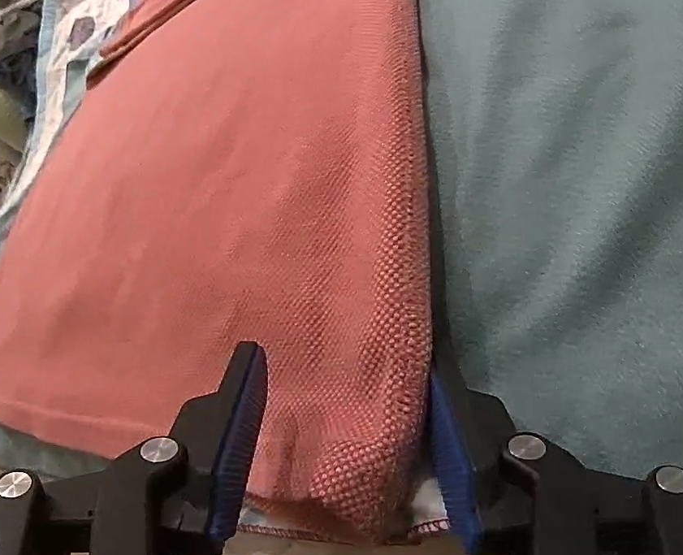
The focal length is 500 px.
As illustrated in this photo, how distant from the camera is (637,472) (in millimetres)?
79

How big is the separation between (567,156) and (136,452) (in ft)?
0.36

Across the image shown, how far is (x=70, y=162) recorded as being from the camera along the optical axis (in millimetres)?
323

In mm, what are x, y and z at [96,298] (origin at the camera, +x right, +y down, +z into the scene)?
(-106, 11, 199)

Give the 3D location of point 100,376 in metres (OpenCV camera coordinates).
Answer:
(-0.093, 0.040, 0.176)

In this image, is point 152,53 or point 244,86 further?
point 152,53

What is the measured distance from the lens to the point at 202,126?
0.21 meters

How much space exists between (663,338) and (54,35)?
1475mm

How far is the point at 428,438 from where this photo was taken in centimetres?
10.1

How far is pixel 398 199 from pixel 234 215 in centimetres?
6.3

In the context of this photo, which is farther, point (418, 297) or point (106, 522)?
point (418, 297)

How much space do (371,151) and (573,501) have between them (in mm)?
102

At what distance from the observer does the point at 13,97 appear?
113.6 centimetres

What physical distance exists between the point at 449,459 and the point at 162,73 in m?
0.29

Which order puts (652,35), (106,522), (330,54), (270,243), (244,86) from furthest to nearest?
(244,86) → (330,54) → (270,243) → (652,35) → (106,522)

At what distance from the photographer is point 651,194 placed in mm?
92

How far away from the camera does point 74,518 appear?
0.07 meters

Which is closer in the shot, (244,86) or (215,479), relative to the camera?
(215,479)

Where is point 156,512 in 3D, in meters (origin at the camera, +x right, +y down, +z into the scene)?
(-0.028, 0.037, 0.068)

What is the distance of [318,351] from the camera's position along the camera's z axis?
0.12 metres

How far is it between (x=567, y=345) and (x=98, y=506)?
3.58 inches

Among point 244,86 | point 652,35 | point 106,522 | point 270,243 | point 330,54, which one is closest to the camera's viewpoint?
point 106,522

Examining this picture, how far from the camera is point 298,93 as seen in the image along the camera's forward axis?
17.3cm
